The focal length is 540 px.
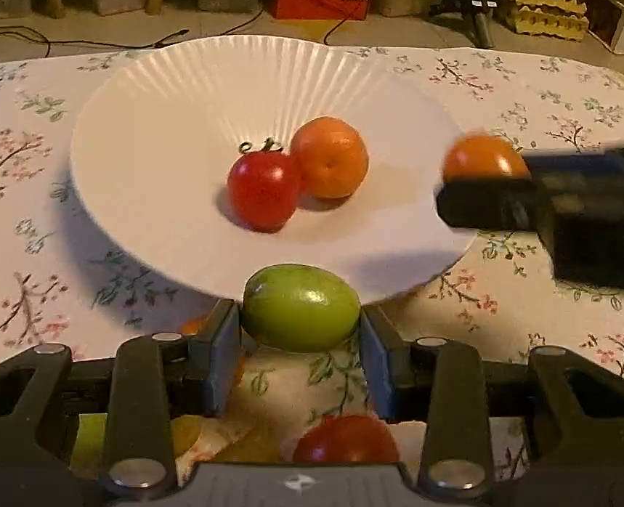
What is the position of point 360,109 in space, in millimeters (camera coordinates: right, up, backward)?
(30, 87, -320)

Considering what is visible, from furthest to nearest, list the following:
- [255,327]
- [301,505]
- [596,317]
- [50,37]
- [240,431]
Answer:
[50,37] → [596,317] → [240,431] → [255,327] → [301,505]

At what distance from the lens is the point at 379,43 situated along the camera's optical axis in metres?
1.130

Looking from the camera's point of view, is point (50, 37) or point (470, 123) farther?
point (50, 37)

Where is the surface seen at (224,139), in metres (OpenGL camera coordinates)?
(-0.050, 0.065, -0.302)

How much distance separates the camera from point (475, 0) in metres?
1.171

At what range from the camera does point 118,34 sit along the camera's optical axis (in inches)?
39.90

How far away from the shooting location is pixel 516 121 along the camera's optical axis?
0.377 metres

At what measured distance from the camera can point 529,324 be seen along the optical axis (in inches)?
10.12

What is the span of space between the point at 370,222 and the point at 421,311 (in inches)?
2.06

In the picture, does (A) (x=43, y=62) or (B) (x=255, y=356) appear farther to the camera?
(A) (x=43, y=62)

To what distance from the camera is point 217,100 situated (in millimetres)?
307

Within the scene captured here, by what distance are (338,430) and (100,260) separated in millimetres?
138

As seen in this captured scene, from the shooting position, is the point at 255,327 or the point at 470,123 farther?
the point at 470,123

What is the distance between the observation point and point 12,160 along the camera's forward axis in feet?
0.904

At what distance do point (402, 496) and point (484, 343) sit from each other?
7.82 inches

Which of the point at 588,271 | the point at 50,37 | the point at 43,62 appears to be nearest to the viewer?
the point at 588,271

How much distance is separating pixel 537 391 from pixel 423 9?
135.1 cm

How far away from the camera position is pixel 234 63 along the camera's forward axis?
0.316 m

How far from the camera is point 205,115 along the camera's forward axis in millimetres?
300

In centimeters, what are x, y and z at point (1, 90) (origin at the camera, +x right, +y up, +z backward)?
(-21.3, 10.7, -31.5)

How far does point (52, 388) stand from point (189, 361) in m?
0.033

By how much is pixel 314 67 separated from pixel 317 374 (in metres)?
0.196
